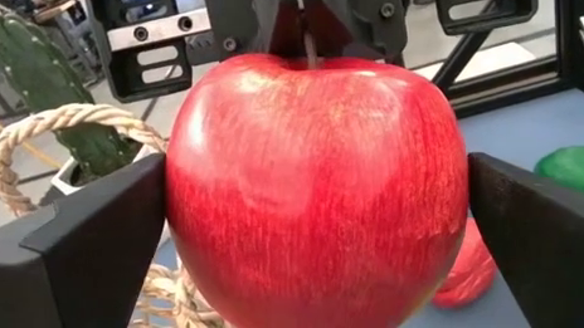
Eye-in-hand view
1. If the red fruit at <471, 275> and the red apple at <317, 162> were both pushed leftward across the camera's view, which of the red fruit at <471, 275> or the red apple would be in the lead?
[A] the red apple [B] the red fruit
[A]
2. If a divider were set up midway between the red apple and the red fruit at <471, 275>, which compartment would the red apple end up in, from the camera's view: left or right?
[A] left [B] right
[A]
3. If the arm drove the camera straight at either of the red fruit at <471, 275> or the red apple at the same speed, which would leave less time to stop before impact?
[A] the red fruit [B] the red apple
[B]
